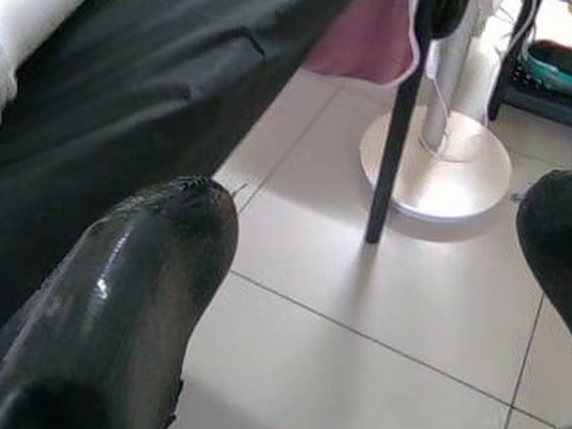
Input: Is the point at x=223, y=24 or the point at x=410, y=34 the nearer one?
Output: The point at x=223, y=24 is in front.
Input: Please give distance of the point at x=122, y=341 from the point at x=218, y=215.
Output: It comes to 0.035 m.
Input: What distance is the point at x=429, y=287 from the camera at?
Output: 0.958 m, roughly.
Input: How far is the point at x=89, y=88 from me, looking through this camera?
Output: Maybe 0.263 m.
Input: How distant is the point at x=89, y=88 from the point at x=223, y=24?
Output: They're about 0.080 m apart.
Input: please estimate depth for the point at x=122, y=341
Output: I'd say 0.064 m.
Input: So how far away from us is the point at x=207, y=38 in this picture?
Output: 0.296 m from the camera.
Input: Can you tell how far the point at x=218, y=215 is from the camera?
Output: Looks like 0.097 m.
